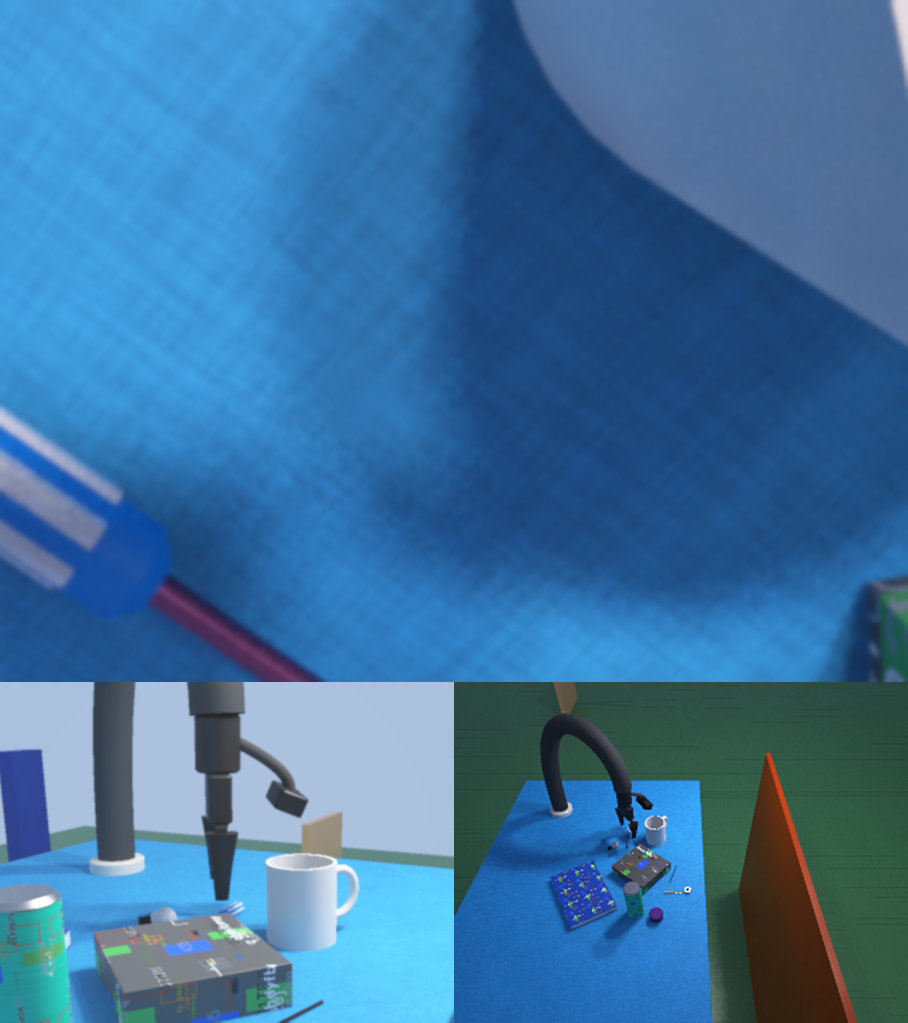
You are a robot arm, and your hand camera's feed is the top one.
- From the camera, how far is the spot at x=492, y=611, in cm? Number only.
= 15.5
- The spot at x=14, y=66 is how far from the screwdriver at x=66, y=529, in cm? Number only.
= 5.2
- At what distance from the camera does the screwdriver at x=66, y=529 appear, in cm? Number only.
= 13.0
- Is the spot at x=806, y=661 less than 10cm out from the lens?
= no
- Which is nearer to the camera, would you say: the spot at x=881, y=344 or the spot at x=14, y=66?
= spot at x=14, y=66
- What's the camera's distance to the spot at x=152, y=438, in cm? Number only.
= 14.2
- what depth is the spot at x=504, y=219 at
Answer in cm. Number only.
= 14.0
- Please estimate how far the spot at x=152, y=438 lies from the spot at x=504, y=219. Answer in cm. Number only.
= 4.9
